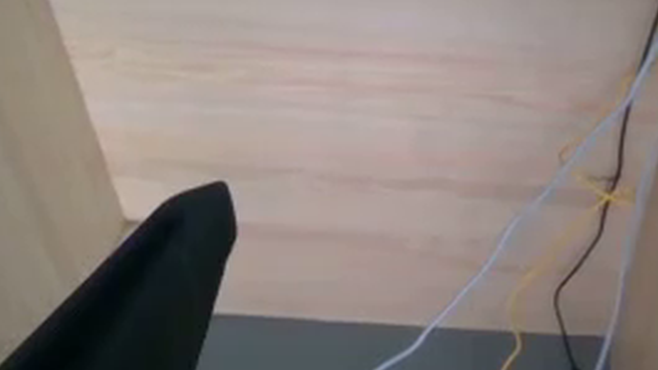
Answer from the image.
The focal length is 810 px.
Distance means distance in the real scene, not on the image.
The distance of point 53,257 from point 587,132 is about 68.9 cm.
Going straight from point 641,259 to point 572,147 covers 19.8 cm.
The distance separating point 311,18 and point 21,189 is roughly 38.7 cm.
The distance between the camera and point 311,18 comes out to 93.9 cm.
